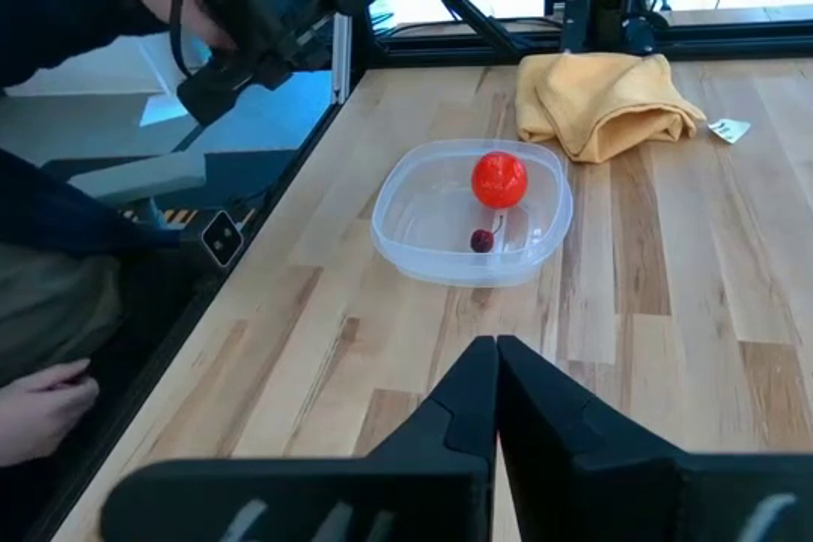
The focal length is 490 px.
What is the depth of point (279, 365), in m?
0.399
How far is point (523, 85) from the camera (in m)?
0.647
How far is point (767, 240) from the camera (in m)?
0.439
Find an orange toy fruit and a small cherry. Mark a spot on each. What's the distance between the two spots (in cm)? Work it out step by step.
Orange toy fruit: pixel (499, 178), depth ~ 45.6 cm
Small cherry: pixel (482, 238), depth ~ 44.9 cm
Difference across the image ~ 5.9 cm
Depth difference = 45.6 - 44.9 = 0.7 cm
Total distance = sqrt(difference across the image**2 + depth difference**2) = sqrt(5.9**2 + 0.7**2) = 5.9 cm
